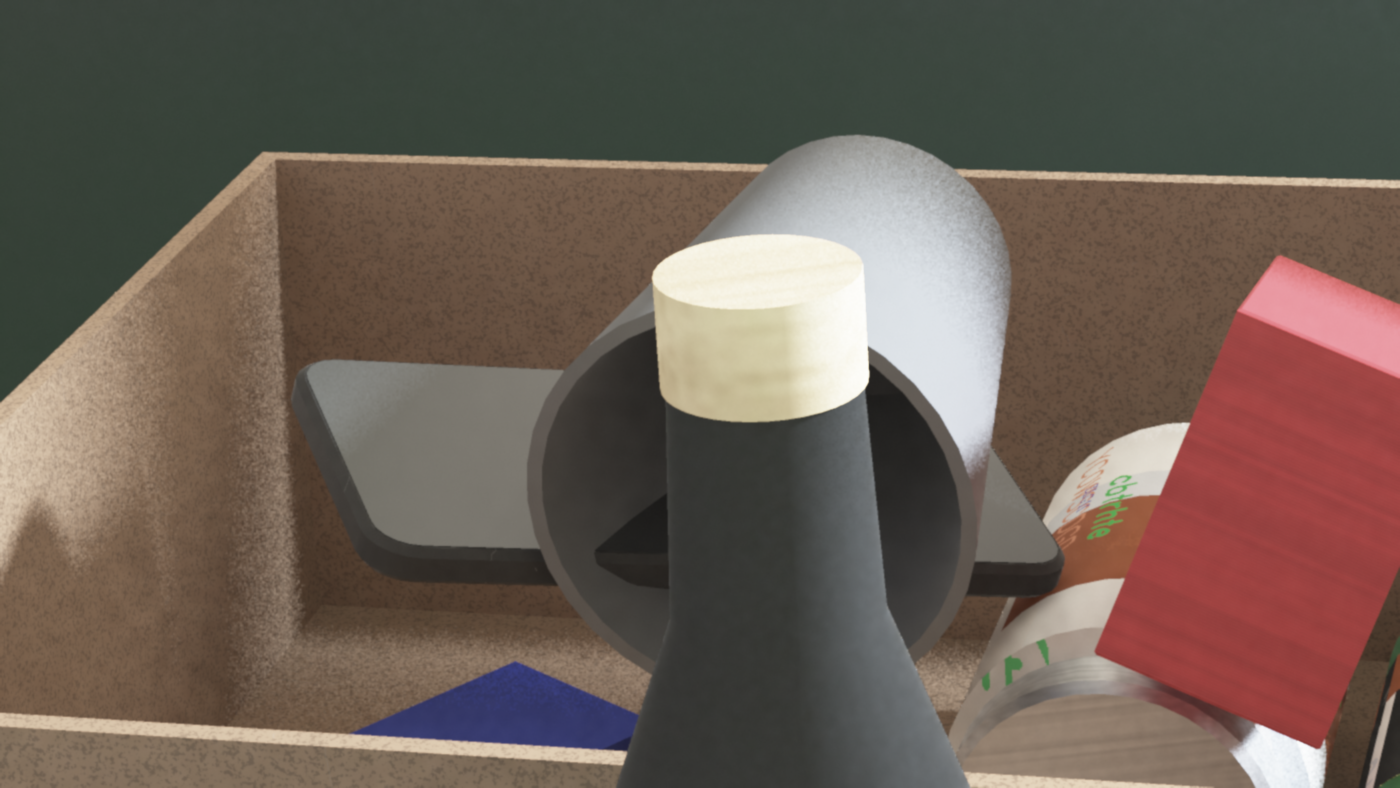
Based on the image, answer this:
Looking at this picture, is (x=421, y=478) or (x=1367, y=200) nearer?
(x=421, y=478)

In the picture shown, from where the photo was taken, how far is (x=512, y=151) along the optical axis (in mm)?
1414

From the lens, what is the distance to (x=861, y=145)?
2.884 feet

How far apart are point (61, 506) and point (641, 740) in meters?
0.302

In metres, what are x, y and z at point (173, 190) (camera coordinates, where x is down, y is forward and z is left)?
(-0.068, 1.422, 0.175)

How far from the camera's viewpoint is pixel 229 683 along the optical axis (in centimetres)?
100.3

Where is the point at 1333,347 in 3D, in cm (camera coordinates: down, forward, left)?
(-0.8, 75.8, -11.2)

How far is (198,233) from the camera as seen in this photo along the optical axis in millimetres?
973

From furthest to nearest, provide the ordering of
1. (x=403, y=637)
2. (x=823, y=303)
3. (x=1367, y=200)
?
(x=403, y=637) → (x=1367, y=200) → (x=823, y=303)

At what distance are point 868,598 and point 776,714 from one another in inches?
0.85

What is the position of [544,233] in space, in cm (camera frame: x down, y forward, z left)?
(-3.8, 100.8, 3.7)

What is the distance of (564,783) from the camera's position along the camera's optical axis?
2.353 feet

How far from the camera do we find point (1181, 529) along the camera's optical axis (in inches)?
30.21

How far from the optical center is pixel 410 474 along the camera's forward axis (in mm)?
843

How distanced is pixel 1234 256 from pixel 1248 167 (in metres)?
0.449

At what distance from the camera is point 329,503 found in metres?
1.051

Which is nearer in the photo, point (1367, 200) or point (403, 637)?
point (1367, 200)

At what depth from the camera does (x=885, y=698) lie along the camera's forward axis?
62.1cm

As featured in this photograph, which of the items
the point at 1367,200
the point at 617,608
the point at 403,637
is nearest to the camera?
the point at 617,608

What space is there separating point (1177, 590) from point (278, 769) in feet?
0.541

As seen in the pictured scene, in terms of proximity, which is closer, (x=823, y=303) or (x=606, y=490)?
(x=823, y=303)

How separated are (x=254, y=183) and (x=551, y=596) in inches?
4.98

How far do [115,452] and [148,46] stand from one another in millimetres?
492
